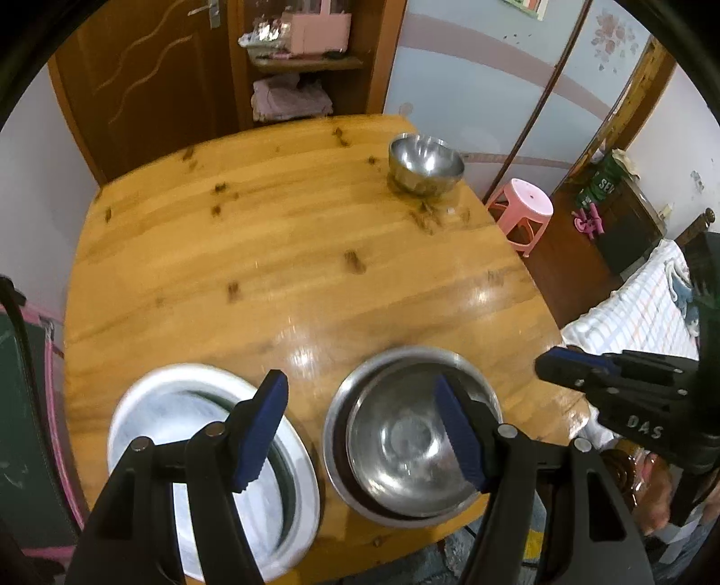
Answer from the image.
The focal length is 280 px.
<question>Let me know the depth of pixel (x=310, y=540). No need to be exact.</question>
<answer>around 17 centimetres</answer>
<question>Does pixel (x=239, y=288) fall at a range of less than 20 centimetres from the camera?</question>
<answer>no</answer>
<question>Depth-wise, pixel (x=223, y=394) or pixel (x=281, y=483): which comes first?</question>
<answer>pixel (x=281, y=483)</answer>
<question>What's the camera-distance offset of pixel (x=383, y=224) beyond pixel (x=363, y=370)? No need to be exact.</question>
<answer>around 13 centimetres</answer>
